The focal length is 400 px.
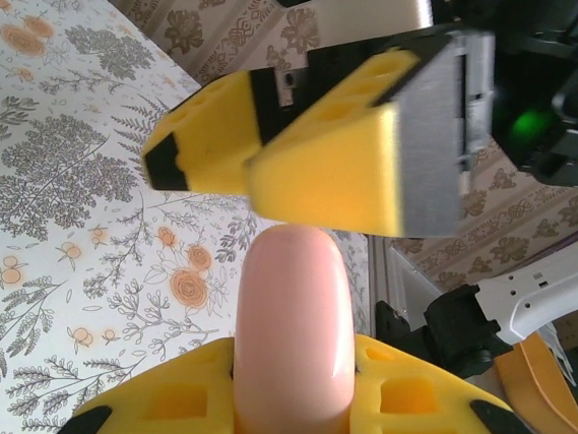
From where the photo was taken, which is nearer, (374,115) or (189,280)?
(374,115)

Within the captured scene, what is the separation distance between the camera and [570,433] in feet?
2.306

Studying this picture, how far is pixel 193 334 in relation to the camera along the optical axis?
0.337 m

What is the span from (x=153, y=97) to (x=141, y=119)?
0.059 metres

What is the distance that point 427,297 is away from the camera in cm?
76.5

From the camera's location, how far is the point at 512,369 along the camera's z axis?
2.400 ft

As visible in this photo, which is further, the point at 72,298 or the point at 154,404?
the point at 72,298

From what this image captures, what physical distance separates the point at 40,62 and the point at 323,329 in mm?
456

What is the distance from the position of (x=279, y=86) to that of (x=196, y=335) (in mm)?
236

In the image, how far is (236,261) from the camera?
0.430 m

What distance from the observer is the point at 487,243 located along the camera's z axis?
76.6 centimetres

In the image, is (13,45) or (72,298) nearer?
(72,298)

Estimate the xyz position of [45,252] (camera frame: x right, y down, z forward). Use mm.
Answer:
(-179, 26, 285)

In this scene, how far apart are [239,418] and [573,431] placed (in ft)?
2.884

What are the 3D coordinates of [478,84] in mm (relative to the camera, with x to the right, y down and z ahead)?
(65, -45, 135)

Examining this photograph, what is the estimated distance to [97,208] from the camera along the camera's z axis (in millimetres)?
341

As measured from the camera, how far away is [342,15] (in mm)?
165
